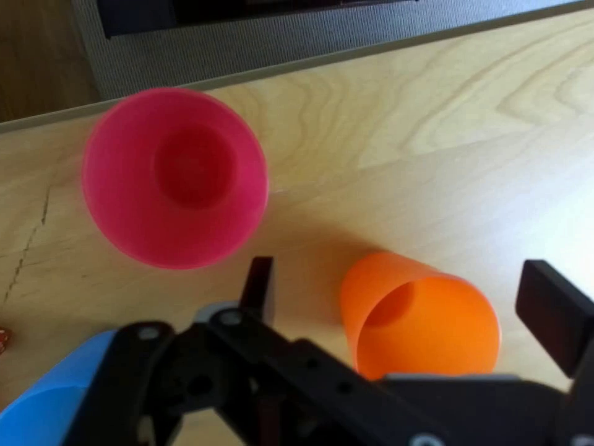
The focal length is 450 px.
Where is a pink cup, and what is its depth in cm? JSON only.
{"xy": [119, 186], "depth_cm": 21.3}
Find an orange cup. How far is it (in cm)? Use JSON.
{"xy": [425, 323], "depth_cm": 28.9}
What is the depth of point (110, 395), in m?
0.09
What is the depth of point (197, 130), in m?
0.27
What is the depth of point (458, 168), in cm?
29.6
